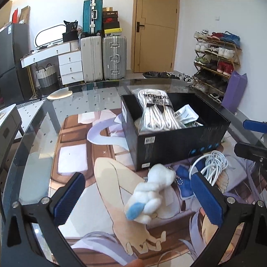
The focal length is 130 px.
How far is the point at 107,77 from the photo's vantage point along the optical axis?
173.9 centimetres

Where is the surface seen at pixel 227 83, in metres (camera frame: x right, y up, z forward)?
(1.187, 0.658, 1.189)

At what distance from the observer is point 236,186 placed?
15.4cm

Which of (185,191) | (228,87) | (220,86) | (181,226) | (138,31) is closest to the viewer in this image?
(181,226)

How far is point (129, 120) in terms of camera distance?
17.6 cm

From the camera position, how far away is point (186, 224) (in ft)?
0.40

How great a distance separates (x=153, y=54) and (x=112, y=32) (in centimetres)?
100.6

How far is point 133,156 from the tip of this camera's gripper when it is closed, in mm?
57

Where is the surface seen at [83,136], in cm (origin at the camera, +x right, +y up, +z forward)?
(-10.4, -0.6, 24.6)

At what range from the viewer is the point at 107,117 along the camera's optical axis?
0.982ft

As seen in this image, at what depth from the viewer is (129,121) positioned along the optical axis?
17.4cm

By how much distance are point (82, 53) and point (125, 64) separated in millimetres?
667

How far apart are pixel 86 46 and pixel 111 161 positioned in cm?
178.1

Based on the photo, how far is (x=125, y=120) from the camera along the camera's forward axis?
8.52 inches

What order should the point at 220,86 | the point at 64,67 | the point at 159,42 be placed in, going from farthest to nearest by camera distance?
the point at 159,42 > the point at 64,67 > the point at 220,86

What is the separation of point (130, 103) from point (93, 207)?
0.615 feet

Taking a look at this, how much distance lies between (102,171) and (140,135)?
0.09 m

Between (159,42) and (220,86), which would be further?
(159,42)

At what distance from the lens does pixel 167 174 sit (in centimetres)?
16.0

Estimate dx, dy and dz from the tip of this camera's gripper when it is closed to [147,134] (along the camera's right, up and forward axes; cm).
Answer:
(1.1, 3.7, 1.4)

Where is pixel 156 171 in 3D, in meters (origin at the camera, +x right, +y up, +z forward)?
(0.031, -0.051, 0.165)

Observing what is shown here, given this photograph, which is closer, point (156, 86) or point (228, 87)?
point (156, 86)

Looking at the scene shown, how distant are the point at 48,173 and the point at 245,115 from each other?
1822 millimetres

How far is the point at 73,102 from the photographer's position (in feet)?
1.25

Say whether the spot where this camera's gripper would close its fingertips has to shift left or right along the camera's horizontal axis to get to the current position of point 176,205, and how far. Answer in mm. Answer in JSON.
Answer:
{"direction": "right", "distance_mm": 52}

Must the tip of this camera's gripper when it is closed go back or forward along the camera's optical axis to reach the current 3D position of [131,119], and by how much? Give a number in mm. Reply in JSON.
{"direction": "forward", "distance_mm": 36}

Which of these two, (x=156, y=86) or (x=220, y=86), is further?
(x=220, y=86)
